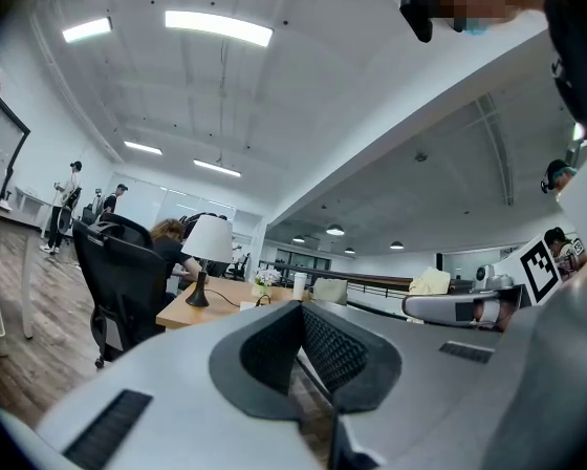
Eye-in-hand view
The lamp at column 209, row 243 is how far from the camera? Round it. roughly 56 centimetres
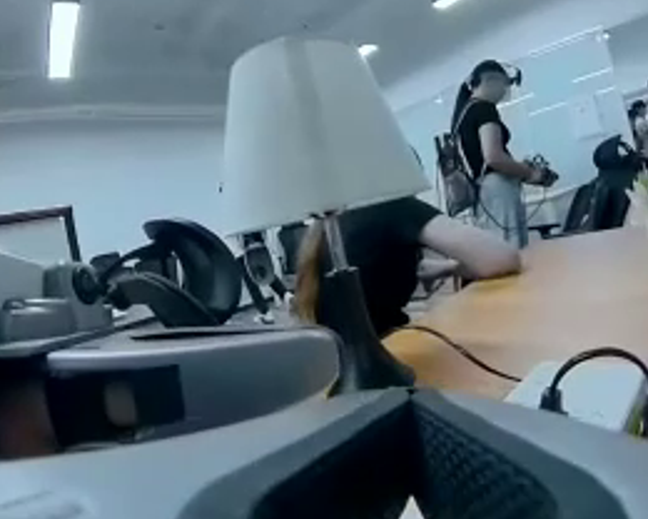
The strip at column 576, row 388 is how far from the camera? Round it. roughly 22 centimetres
